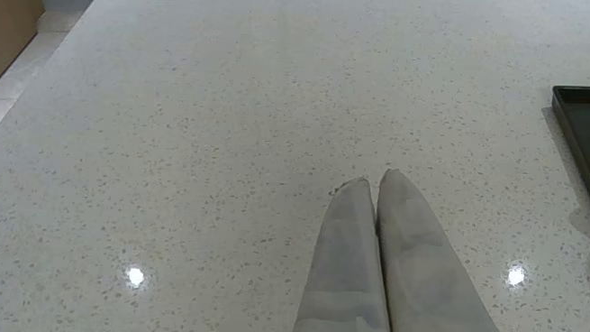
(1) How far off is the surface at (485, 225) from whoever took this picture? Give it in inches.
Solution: Maybe 16.3in.
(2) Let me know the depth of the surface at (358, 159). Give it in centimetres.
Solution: Looks like 48.0cm.
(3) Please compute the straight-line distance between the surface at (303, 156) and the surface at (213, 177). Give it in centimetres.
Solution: About 7.6cm apart.
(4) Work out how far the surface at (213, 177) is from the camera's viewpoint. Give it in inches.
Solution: The camera is 18.2in from the surface at (213, 177).
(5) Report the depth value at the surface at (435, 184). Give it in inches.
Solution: The surface at (435, 184) sits about 17.8in away.
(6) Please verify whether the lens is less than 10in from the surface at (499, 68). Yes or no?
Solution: No
